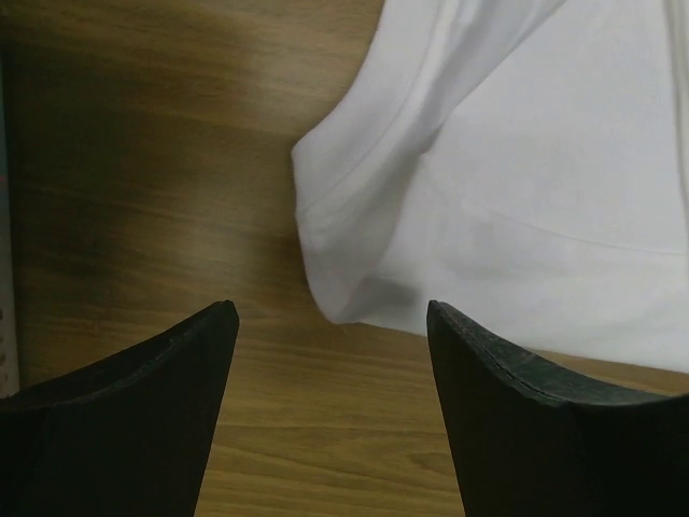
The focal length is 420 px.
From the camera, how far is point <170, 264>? about 7.4 in
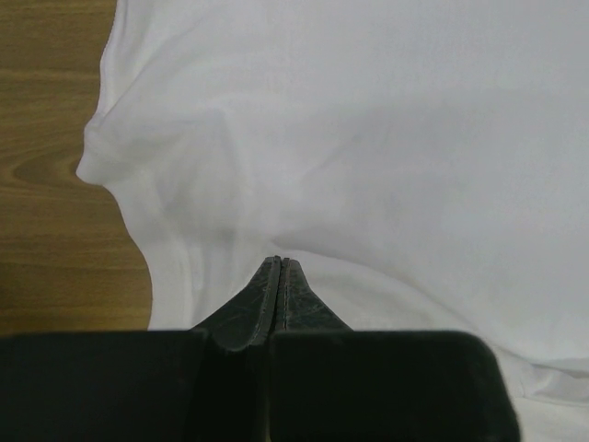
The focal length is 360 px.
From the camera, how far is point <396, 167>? about 8.5 in
